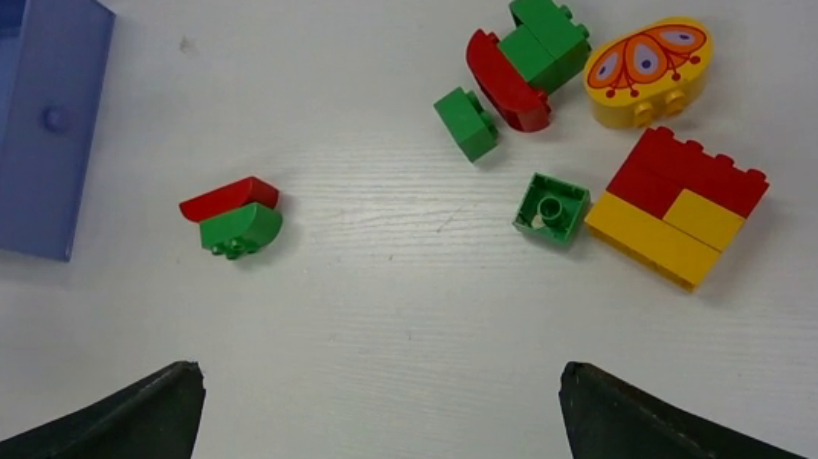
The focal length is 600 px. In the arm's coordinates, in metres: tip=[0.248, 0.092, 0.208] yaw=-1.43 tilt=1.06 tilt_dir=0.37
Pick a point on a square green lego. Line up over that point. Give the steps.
Square green lego: at (554, 205)
Going straight down, the gripper lands at: (526, 381)
Offset right in the picture ≈ 0.023 m
Offset up in the picture ≈ 0.097 m
Picture right, in the arm's axes = (cos(yaw), sin(yaw)) = (cos(-1.43), sin(-1.43)) = (0.140, -0.990)
Picture up, in the arm's axes = (-sin(yaw), cos(yaw)) = (0.990, 0.140)
Move = offset right · picture right + offset up · picture up = 0.023 · (0.140, -0.990) + 0.097 · (0.990, 0.140) = (0.099, -0.009) m
Goal = tip + move = (0.248, 0.092) + (0.099, -0.009) = (0.347, 0.083) m
Length of the move = √(0.099² + (-0.009)²) = 0.099 m
Lined up to begin with (within 0.02 m)? 0.099 ≥ 0.02, so no
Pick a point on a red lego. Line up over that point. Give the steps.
Red lego: at (524, 105)
Going straight down, the gripper lands at: (526, 381)
Offset right in the picture ≈ 0.011 m
Offset up in the picture ≈ 0.151 m
Picture right, in the arm's axes = (cos(yaw), sin(yaw)) = (cos(-1.43), sin(-1.43)) = (0.140, -0.990)
Picture up, in the arm's axes = (-sin(yaw), cos(yaw)) = (0.990, 0.140)
Move = offset right · picture right + offset up · picture up = 0.011 · (0.140, -0.990) + 0.151 · (0.990, 0.140) = (0.151, 0.010) m
Goal = tip + move = (0.248, 0.092) + (0.151, 0.010) = (0.399, 0.102) m
Length of the move = √(0.151² + 0.010²) = 0.151 m
Lined up to begin with (within 0.02 m)? 0.151 ≥ 0.02, so no
